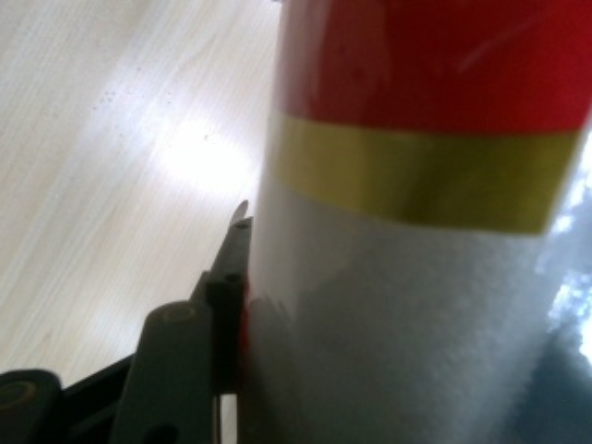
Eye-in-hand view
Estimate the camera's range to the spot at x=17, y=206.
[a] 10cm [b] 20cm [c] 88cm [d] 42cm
[b] 20cm
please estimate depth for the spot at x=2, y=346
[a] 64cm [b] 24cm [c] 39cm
[b] 24cm
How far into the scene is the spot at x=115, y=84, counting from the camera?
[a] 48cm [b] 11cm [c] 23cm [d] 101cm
[c] 23cm
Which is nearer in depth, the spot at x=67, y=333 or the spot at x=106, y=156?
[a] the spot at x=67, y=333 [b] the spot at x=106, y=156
[b] the spot at x=106, y=156
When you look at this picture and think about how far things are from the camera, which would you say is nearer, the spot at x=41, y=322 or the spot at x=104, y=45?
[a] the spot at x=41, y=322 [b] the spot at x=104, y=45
[b] the spot at x=104, y=45
